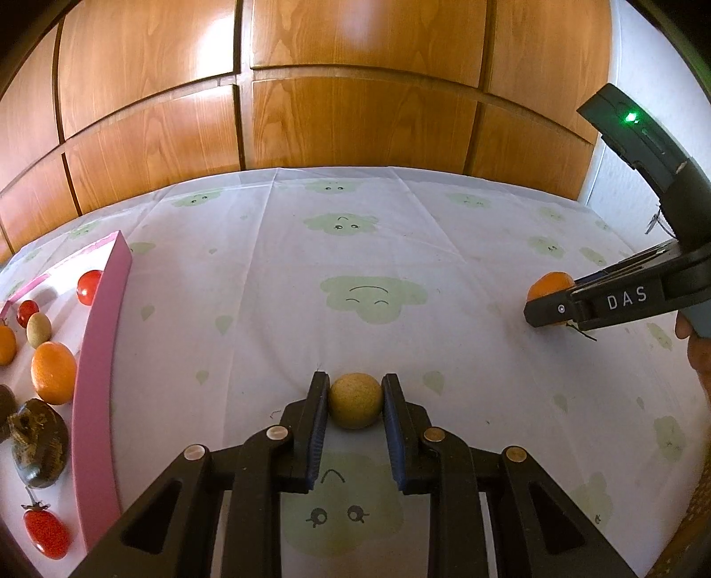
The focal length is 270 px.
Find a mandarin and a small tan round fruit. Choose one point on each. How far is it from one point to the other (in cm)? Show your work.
Mandarin: at (549, 285), depth: about 14.9 cm
Small tan round fruit: at (356, 400), depth: about 10.3 cm
Offset across the image: about 14.1 cm
Depth offset = 14.9 - 10.3 = 4.6 cm
Total distance = sqrt(offset across the image^2 + depth offset^2) = sqrt(14.1^2 + 4.6^2) = 14.8 cm
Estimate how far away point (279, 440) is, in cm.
7.1
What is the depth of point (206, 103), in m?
0.269
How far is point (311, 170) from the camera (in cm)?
34.4
